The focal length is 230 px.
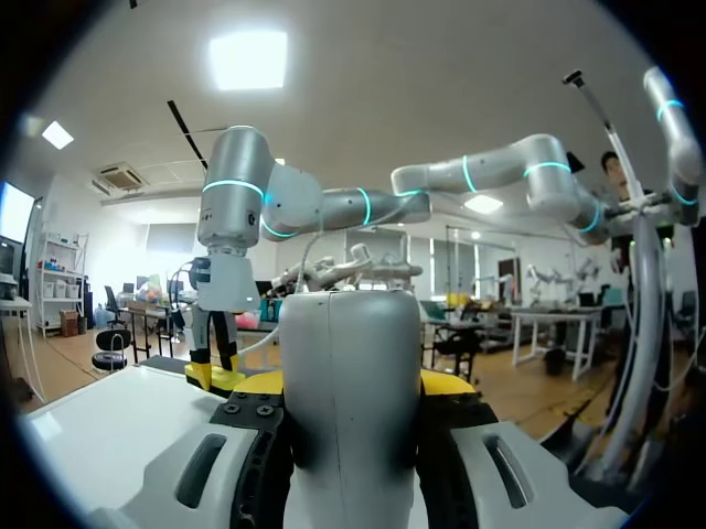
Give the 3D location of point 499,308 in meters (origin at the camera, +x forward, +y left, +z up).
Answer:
(3.570, -2.485, -0.623)

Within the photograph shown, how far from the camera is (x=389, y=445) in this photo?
6.5cm

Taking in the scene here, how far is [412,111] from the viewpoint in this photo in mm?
1803

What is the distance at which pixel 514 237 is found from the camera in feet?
14.486

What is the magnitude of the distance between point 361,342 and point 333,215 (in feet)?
1.346

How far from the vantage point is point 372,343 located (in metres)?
0.068

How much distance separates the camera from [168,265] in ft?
11.998

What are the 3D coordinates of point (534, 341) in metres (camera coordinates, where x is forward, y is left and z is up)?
(2.680, -2.650, -1.030)

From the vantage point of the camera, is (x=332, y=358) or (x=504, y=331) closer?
(x=332, y=358)

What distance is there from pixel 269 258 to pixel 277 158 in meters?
2.345

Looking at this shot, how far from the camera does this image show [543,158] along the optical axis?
0.326 m

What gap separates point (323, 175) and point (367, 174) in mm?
640

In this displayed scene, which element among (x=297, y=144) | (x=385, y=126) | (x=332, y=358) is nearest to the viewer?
(x=332, y=358)

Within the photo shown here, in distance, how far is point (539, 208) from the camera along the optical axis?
1.215ft

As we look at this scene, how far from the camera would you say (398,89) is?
152.8 centimetres

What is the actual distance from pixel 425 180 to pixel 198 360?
2.022 ft

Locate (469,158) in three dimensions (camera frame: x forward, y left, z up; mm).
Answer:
(472, -268, 278)

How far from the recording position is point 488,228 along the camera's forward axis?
173.46 inches

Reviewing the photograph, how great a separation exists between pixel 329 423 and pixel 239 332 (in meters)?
1.330

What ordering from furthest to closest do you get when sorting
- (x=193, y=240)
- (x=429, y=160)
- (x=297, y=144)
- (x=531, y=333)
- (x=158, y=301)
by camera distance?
(x=193, y=240) > (x=531, y=333) > (x=429, y=160) > (x=297, y=144) > (x=158, y=301)

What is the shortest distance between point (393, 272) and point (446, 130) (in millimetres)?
1642

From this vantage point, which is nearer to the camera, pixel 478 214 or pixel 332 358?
pixel 332 358
